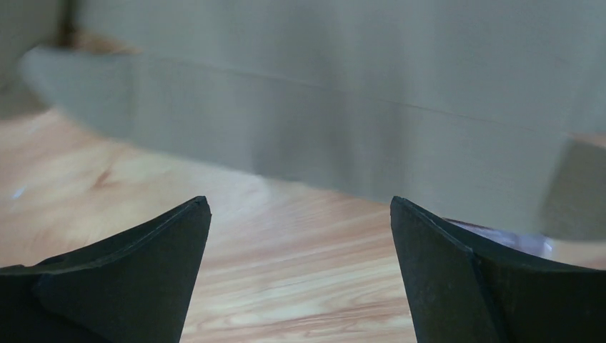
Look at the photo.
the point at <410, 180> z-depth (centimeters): 18.4
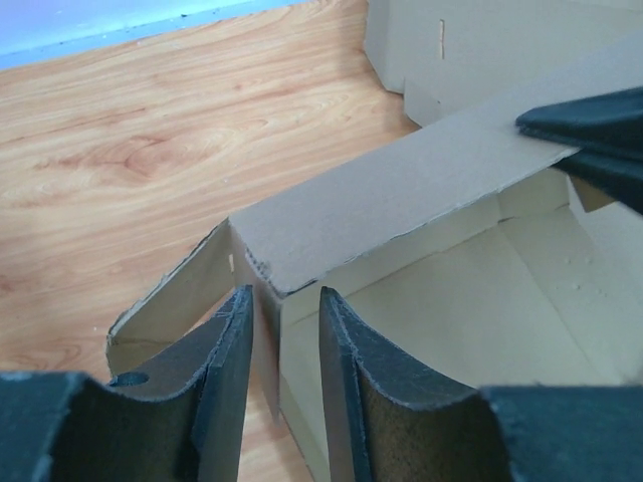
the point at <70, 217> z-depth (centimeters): 39.6
